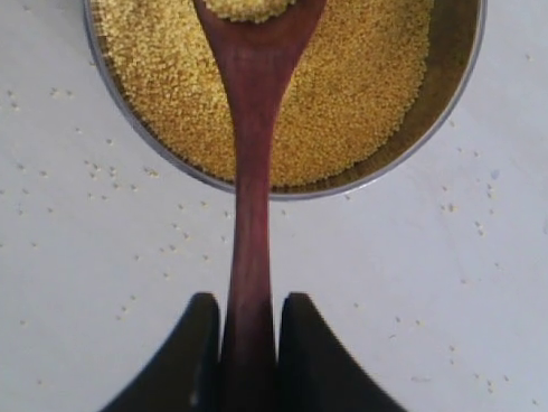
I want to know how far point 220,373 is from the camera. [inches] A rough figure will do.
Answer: 4 inches
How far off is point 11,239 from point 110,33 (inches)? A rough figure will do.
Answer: 4 inches
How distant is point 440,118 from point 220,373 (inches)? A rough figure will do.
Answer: 5 inches
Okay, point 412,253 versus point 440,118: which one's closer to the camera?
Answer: point 440,118
